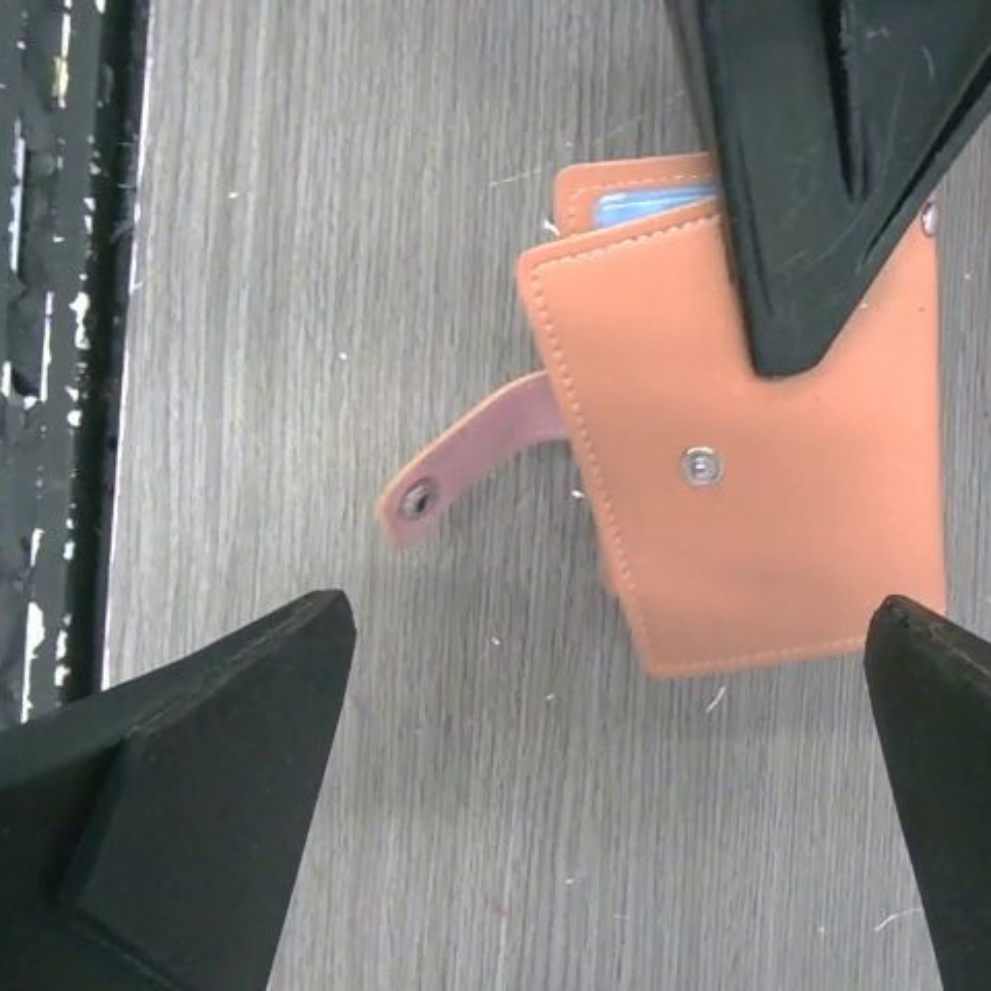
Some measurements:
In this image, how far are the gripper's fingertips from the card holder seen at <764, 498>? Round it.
2 inches.
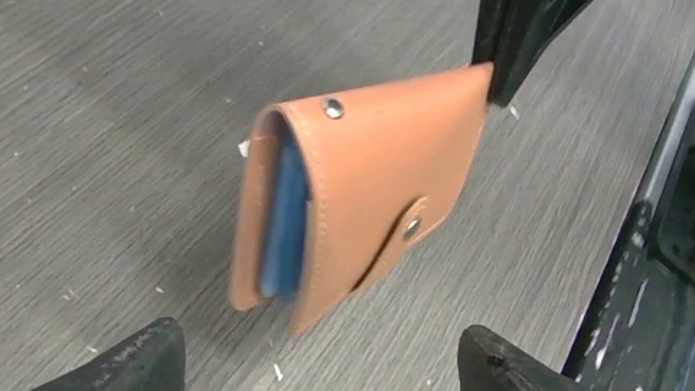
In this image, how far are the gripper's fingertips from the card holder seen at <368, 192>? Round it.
2 inches.
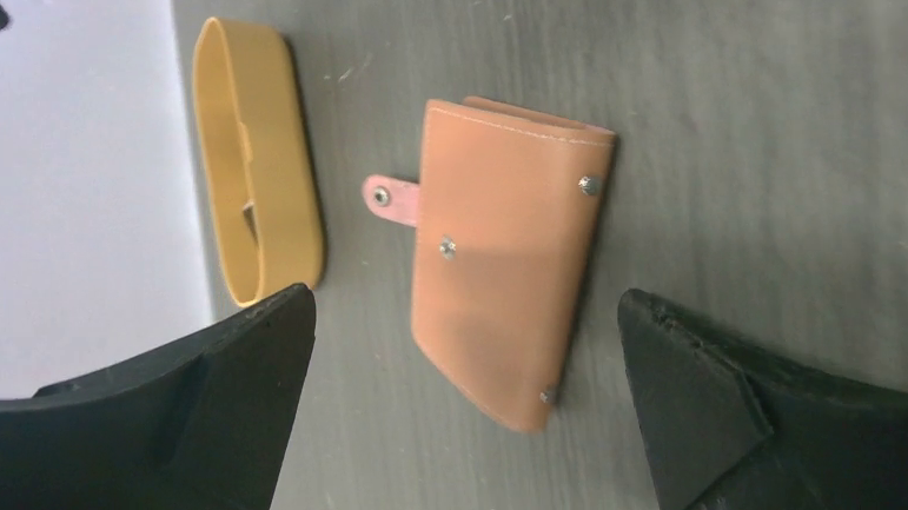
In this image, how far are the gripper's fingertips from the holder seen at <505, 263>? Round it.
1 inch.
